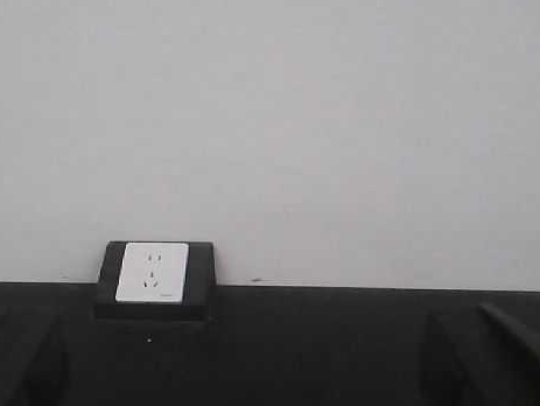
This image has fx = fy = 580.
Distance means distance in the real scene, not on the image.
**What's the length of the vector from the point at <125, 56> to the point at <228, 144>?**
About 167 millimeters.

**Taking depth into account, what's the distance between the point at <198, 60> and the point at <442, 396>?**
About 644 millimeters.

**Find the distance between the point at <442, 396> and the camera.**
About 108 millimeters.

**Estimate depth: the point at <352, 209>.**
About 767 millimeters.

**Is distance camera to the point at <93, 41> smaller than 1600 millimeters? Yes or no?**
Yes.

**At what distance from the camera does the point at <198, 60> appear?**
About 705 millimeters.

